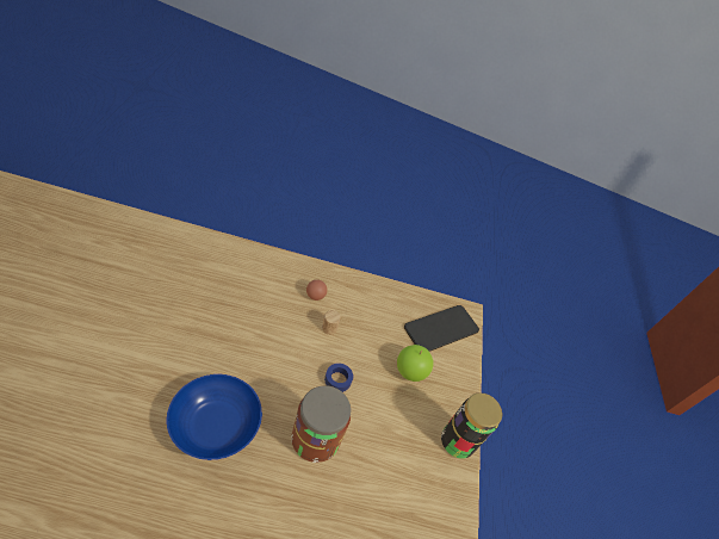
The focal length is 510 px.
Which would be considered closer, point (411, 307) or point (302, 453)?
point (302, 453)

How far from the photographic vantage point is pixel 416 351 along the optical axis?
0.945 metres

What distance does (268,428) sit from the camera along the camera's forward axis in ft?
2.813

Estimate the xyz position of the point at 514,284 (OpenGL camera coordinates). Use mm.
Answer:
(767, -74, -2526)

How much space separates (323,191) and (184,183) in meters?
0.691

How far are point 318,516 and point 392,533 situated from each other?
0.117m

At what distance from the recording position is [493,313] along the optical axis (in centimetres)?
237.1

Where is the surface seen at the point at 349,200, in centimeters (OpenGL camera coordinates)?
(-4.9, 35.9, -268.7)

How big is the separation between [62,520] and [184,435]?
0.187 metres

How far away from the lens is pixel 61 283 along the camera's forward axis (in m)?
0.962

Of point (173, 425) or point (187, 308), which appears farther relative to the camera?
point (187, 308)

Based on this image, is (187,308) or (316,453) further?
(187,308)

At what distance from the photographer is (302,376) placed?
36.79 inches

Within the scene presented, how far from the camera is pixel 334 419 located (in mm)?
766

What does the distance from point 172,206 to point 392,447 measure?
1881 millimetres

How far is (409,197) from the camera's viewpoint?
2.809 m

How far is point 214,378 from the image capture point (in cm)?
86.2
